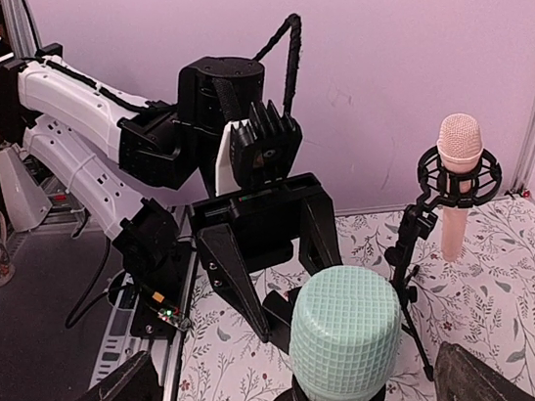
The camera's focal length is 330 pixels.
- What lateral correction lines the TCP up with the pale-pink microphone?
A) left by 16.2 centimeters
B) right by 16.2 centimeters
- B
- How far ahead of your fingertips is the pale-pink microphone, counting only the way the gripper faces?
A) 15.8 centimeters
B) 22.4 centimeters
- B
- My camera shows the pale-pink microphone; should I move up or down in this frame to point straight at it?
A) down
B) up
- B
